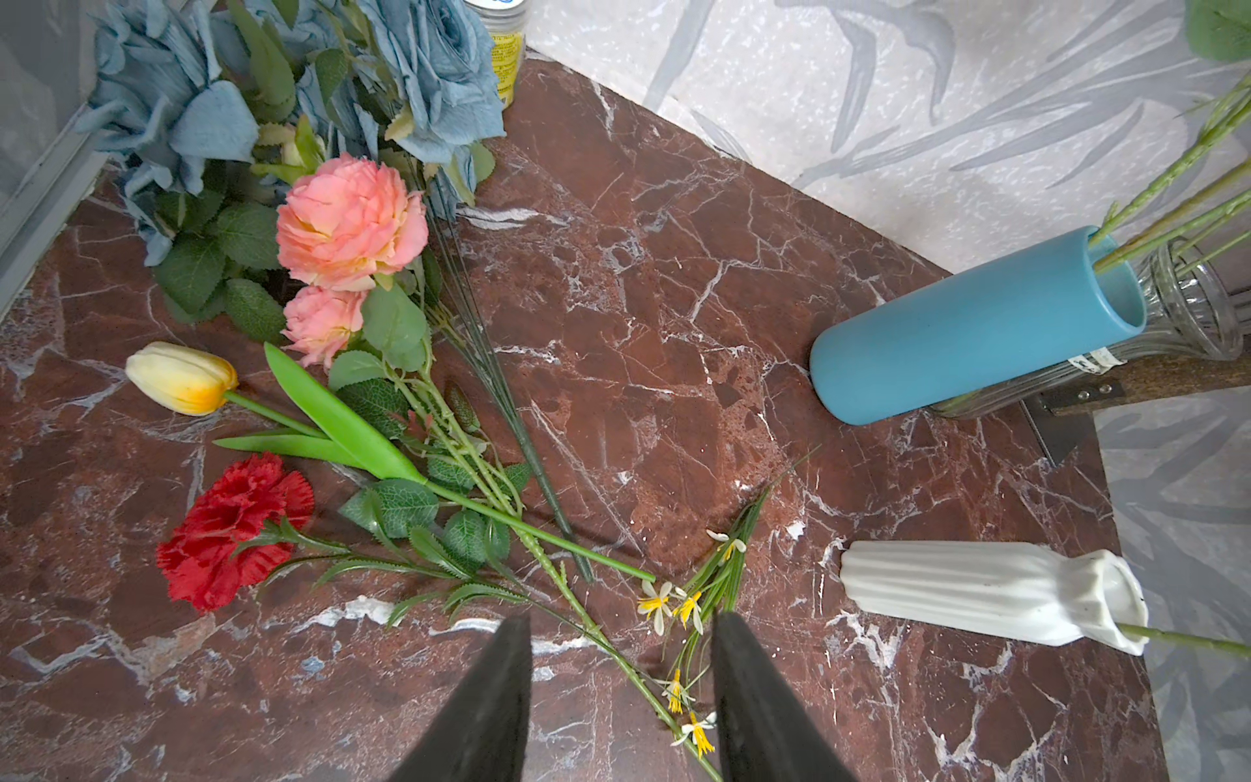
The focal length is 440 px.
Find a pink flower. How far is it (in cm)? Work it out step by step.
Location: (354, 232)
Opposite edges: (284, 266), (405, 188)
Size in the image = √((405 − 284)² + (266 − 188)²) = 144 px
Real size ≈ 7.0 cm
Distance = focal length × real size / size in the image = 440 × 7.0 / 144 = 21.4 cm
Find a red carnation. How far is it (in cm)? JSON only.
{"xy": [254, 495], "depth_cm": 21.8}
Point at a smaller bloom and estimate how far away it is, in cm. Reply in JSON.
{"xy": [653, 604], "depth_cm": 31.5}
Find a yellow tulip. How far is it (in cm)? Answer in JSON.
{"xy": [180, 376], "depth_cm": 23.6}
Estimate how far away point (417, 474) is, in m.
0.28
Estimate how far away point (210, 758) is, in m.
0.23
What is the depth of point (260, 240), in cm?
25.0
